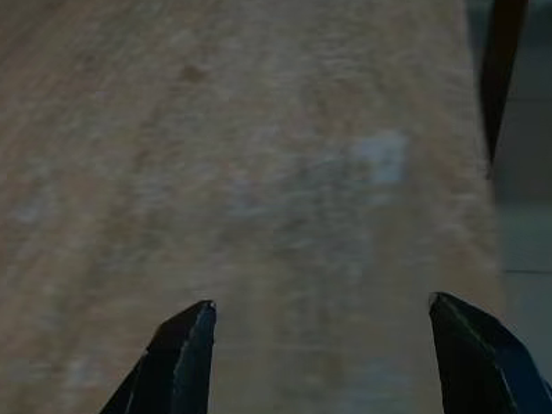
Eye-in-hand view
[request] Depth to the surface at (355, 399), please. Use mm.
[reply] 145 millimeters
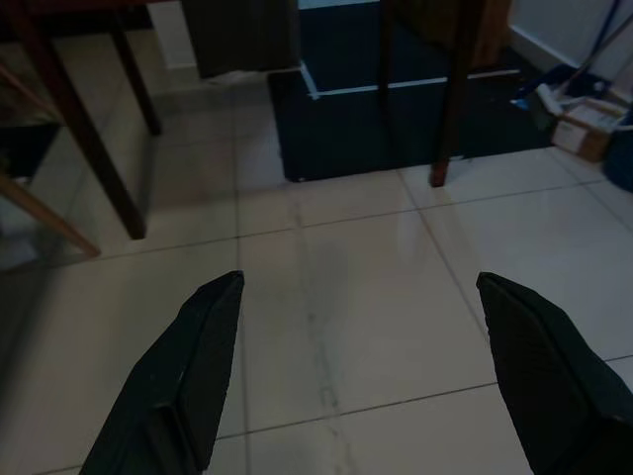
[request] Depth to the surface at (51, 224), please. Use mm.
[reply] 981 millimeters
